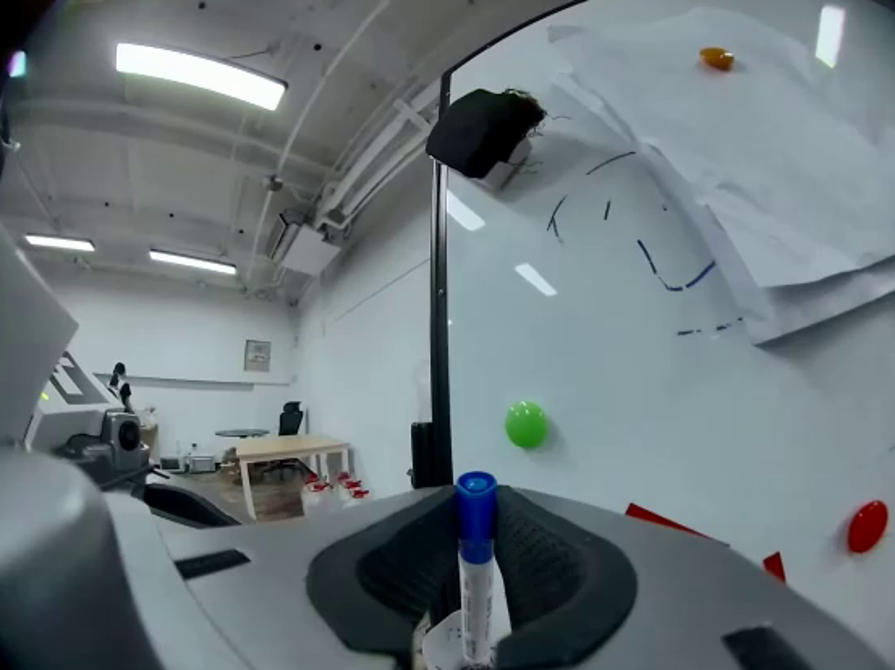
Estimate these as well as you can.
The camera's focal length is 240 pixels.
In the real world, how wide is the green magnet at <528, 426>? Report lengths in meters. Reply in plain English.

About 0.026 m, judging by the image.

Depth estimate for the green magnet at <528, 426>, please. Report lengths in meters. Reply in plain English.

I'd estimate 0.144 m.

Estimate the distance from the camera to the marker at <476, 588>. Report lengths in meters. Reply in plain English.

Estimated at 0.103 m.

